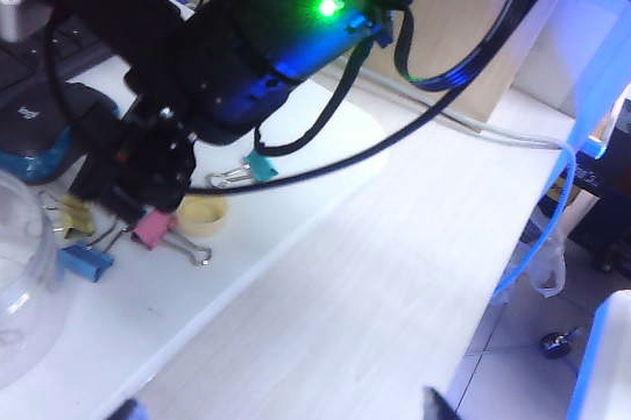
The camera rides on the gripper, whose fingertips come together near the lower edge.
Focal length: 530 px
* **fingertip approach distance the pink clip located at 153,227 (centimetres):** 22
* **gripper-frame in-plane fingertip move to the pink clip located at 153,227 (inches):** 4 to the left, 4 down
